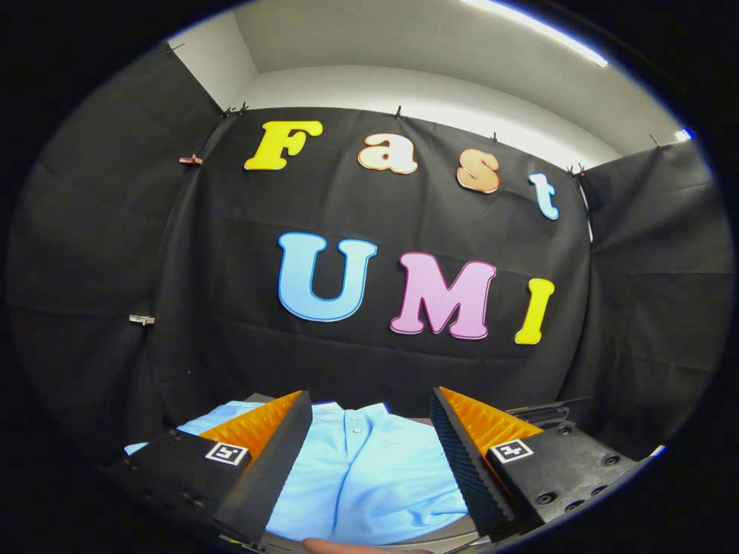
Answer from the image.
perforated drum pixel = not in this picture
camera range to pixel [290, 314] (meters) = 0.94
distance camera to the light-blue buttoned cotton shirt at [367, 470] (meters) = 0.21
